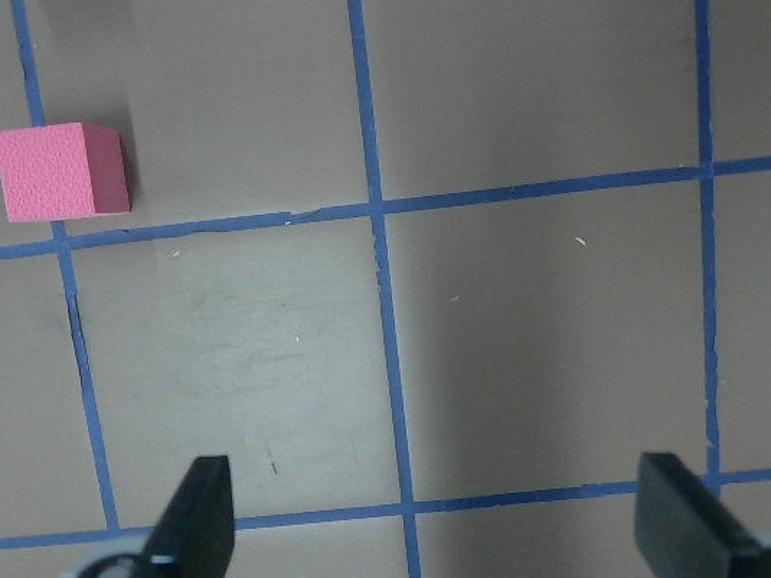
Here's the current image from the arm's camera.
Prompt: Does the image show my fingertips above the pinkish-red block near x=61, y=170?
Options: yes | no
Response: no

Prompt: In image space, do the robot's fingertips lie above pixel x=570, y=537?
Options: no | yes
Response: yes

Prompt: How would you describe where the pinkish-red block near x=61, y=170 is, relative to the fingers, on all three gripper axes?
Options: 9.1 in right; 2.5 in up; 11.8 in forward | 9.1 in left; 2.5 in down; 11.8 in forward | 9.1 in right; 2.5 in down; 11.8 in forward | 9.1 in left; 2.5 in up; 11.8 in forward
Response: 9.1 in left; 2.5 in up; 11.8 in forward

